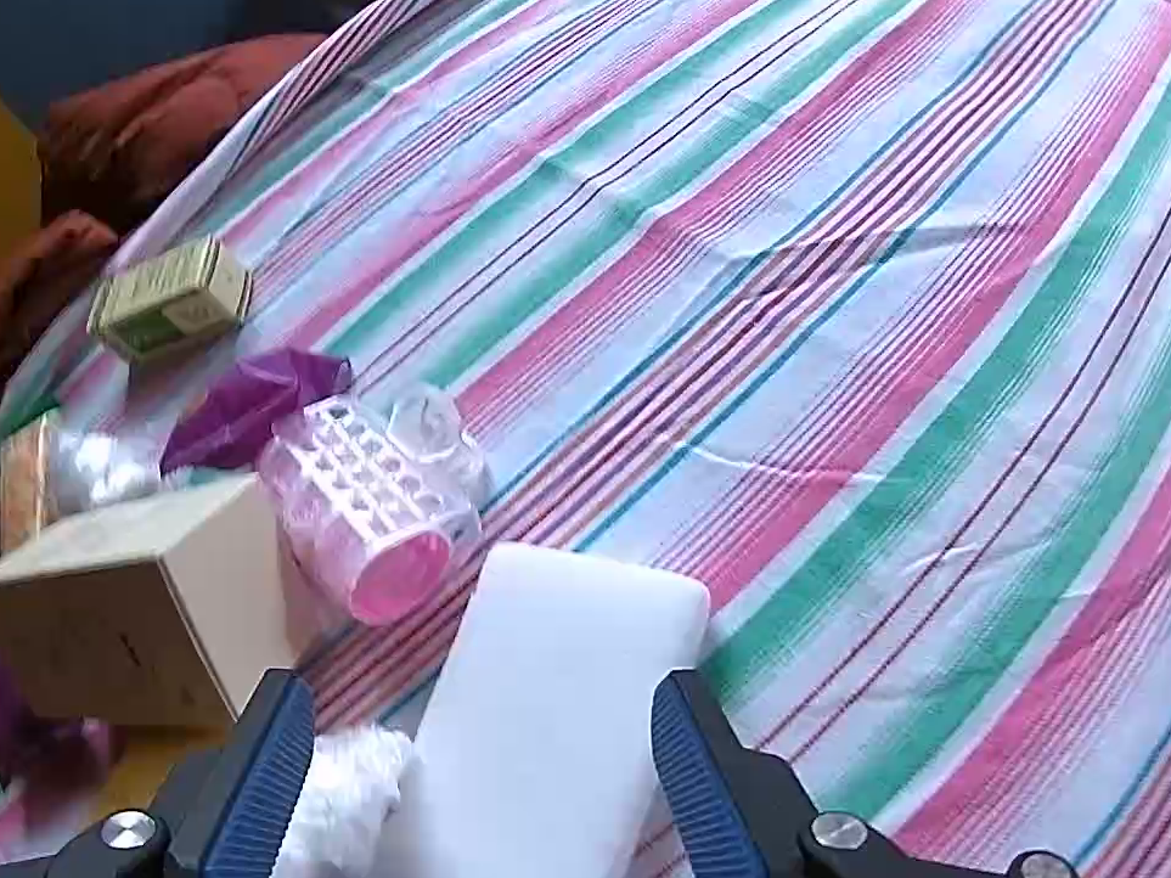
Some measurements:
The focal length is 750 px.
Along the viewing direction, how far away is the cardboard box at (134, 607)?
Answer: ~17.0 cm
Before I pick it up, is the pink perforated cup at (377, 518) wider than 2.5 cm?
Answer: Yes
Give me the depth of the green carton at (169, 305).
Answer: ~29.0 cm
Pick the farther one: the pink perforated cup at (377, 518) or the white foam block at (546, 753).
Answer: The pink perforated cup
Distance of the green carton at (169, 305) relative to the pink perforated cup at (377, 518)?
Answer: ~16.6 cm
